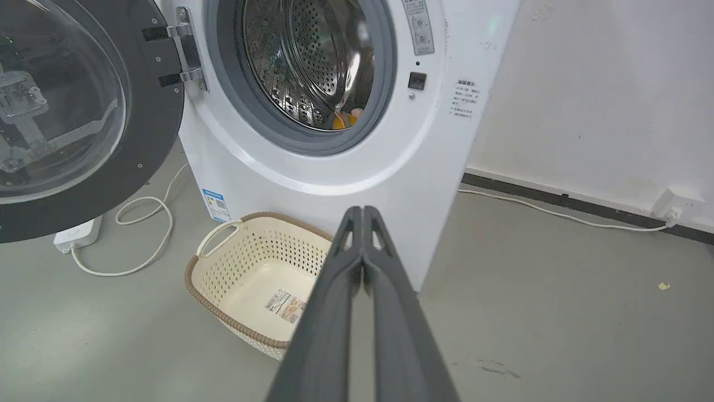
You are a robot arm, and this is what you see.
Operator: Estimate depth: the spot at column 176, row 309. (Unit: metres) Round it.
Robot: 0.61 metres.
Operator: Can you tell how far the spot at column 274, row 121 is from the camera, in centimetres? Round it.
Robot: The depth is 56 centimetres.
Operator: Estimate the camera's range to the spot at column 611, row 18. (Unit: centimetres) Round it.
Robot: That's 63 centimetres.
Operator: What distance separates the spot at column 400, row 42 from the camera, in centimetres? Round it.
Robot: About 36 centimetres from the camera.
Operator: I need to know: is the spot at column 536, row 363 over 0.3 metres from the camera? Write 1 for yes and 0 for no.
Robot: 1
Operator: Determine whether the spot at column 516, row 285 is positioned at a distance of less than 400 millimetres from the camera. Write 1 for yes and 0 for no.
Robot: 0
